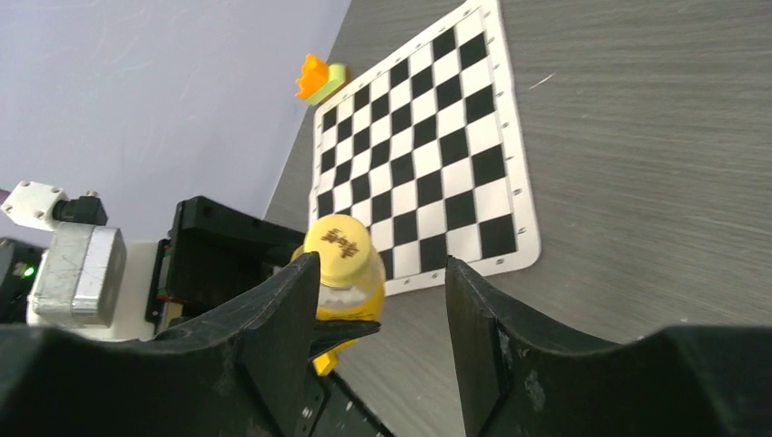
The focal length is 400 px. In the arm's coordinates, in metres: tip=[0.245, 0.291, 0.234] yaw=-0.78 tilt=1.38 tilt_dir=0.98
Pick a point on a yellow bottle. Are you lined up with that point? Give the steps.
Yellow bottle: pixel (352, 263)
Going straight down, the gripper lands at: (587, 328)
Offset right in the image ≈ -0.020 m
Offset up in the image ≈ 0.005 m
Image right, in the arm's axes = (cos(yaw), sin(yaw)) = (cos(-0.78), sin(-0.78)) = (0.711, -0.703)
Image up, in the arm's axes = (-sin(yaw), cos(yaw)) = (0.703, 0.711)
Move = offset right * image right + offset up * image up = -0.020 * (0.711, -0.703) + 0.005 * (0.703, 0.711) = (-0.011, 0.018) m
New position = tip + move = (0.245, 0.291) + (-0.011, 0.018) = (0.234, 0.309) m
Length of the move = sqrt((-0.011)^2 + 0.018^2) = 0.021 m
Lined up (within 0.02 m)? 0.021 >= 0.02, so no
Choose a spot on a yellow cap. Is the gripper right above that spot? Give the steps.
Yellow cap: pixel (339, 236)
Going straight down, the gripper lands at: (587, 328)
Offset right in the image ≈ -0.025 m
Offset up in the image ≈ 0.018 m
Image right, in the arm's axes = (cos(yaw), sin(yaw)) = (cos(-0.78), sin(-0.78)) = (0.711, -0.703)
Image up, in the arm's axes = (-sin(yaw), cos(yaw)) = (0.703, 0.711)
Move = offset right * image right + offset up * image up = -0.025 * (0.711, -0.703) + 0.018 * (0.703, 0.711) = (-0.005, 0.030) m
New position = tip + move = (0.245, 0.291) + (-0.005, 0.030) = (0.240, 0.321) m
Length of the move = sqrt((-0.005)^2 + 0.030^2) = 0.030 m
Lined up (within 0.02 m)? 0.030 >= 0.02, so no
